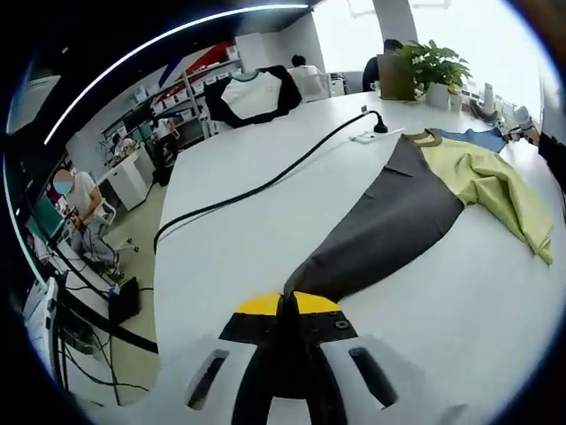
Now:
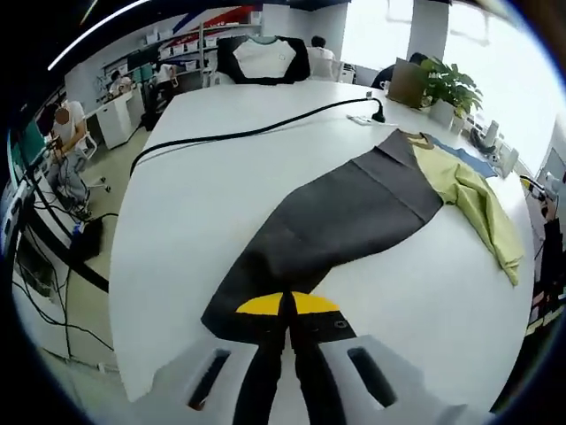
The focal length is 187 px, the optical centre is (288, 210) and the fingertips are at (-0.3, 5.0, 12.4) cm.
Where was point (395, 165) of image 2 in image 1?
[410, 179]
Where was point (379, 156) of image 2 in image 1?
[392, 176]
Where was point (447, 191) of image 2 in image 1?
[465, 192]
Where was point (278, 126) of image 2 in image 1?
[287, 171]
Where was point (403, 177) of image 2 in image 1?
[420, 193]
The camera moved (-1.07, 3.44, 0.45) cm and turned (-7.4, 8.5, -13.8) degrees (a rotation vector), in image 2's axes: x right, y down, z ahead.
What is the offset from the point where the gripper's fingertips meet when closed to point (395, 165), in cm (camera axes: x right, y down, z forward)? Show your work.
In image 1: (410, 179)
Lens distortion: too large to triangulate
Estimated depth ≈ 24.8 cm
Right of the camera ≈ 16.5 cm
Down from the camera ≈ -7.0 cm
From the fingertips = (right, down, depth) − fingertips = (16.5, -7.0, 24.8) − (-0.3, 5.0, 12.4) = (16.8, -12.0, 12.4) cm
Between the fingers? no
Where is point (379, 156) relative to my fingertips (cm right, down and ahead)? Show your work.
In image 1: (392, 176)
Lens distortion: too large to triangulate
Estimated depth ≈ 26.2 cm
Right of the camera ≈ 14.4 cm
Down from the camera ≈ -8.6 cm
From the fingertips = (right, down, depth) − fingertips = (14.4, -8.6, 26.2) − (-0.3, 5.0, 12.4) = (14.7, -13.6, 13.8) cm
Between the fingers? no
